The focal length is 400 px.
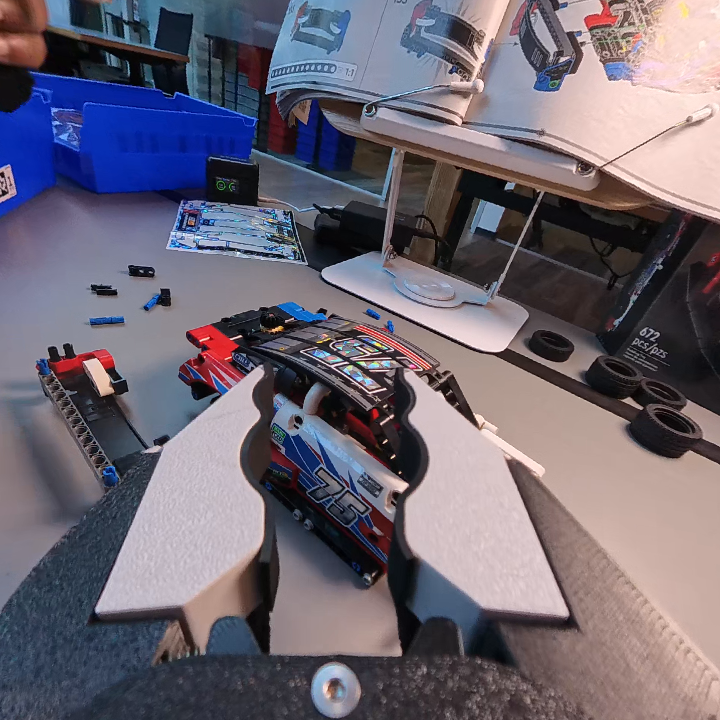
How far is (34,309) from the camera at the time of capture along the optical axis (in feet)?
1.017

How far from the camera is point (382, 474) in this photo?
0.598 feet

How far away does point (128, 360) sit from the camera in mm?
283

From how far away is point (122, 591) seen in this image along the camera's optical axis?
58 mm

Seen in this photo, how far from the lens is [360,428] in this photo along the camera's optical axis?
0.720 ft

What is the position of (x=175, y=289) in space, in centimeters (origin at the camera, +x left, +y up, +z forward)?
(17.7, 6.4, 38.5)

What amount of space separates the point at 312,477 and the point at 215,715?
15.9cm

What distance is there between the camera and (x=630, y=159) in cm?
34.8

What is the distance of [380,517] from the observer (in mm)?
177

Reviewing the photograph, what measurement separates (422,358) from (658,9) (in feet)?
1.072

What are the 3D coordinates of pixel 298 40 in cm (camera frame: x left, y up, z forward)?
(6.3, 30.6, 43.3)

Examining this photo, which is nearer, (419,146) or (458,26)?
(458,26)

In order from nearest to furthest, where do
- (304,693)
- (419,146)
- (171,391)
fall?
(304,693) < (171,391) < (419,146)

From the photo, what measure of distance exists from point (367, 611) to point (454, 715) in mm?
149

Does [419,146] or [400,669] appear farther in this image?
[419,146]

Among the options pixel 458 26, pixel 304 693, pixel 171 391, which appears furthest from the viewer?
pixel 458 26

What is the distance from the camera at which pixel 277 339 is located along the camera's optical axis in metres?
0.235

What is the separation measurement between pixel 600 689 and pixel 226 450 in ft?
0.256

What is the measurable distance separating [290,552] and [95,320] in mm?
244

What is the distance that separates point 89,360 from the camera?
0.236m

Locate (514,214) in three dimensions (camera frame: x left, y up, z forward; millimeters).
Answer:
(-1405, 1303, 4036)

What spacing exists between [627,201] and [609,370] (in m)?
0.142
